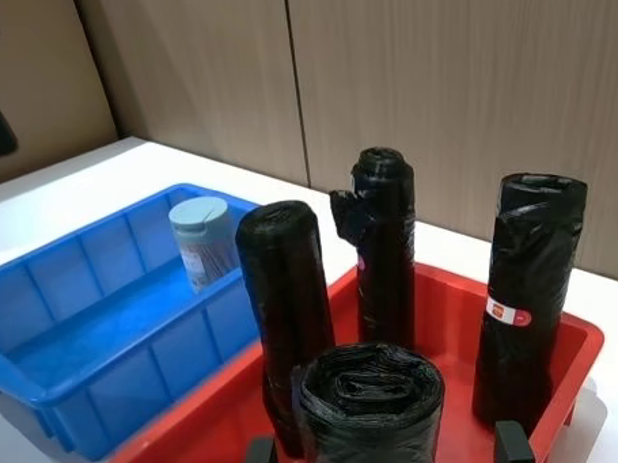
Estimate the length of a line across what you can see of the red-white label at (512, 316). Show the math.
Real span ≈ 2.6 cm
Opposite edges: (486, 306), (529, 323)
Span in pixels = √((529 - 486)² + (323 - 306)²) = 46 px
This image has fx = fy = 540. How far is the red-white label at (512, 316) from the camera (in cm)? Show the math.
Depth = focal length × real span / span in pixels = 540 × 2.6 / 46 = 30.5 cm
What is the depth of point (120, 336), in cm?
44.9
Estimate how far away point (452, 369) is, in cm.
39.7
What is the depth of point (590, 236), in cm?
48.7
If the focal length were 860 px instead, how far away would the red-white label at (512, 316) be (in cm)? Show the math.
Depth = focal length × real span / span in pixels = 860 × 2.6 / 46 = 48.6 cm
